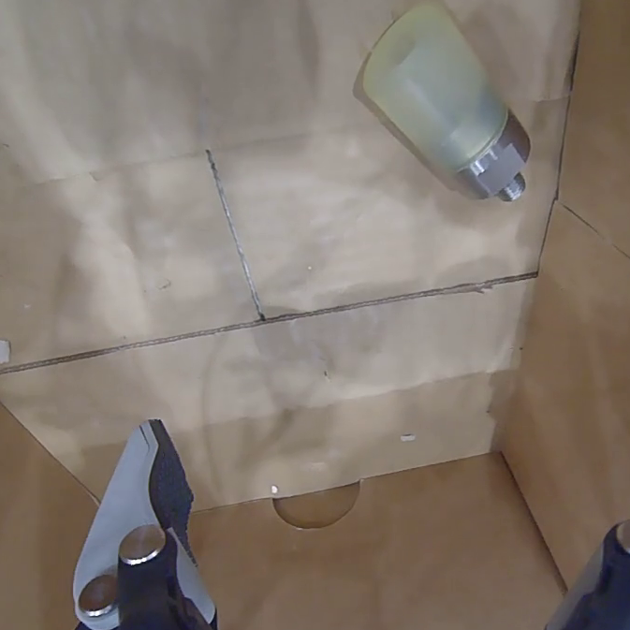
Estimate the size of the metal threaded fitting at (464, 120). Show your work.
Actual size ≈ 6.4 cm
Opposite edges: (384, 32), (524, 186)
Size in the image = √((524 − 384)² + (186 − 32)²) = 208 px
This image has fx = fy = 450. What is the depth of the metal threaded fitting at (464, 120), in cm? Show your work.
Depth = focal length × actual size ÷ size in the image = 450 × 6.4 ÷ 208 = 13.8 cm
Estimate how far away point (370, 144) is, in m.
0.135
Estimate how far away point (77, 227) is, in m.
0.138
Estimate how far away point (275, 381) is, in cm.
19.8
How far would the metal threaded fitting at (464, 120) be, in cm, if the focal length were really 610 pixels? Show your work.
Depth = focal length × actual size ÷ size in the image = 610 × 6.4 ÷ 208 = 18.8 cm
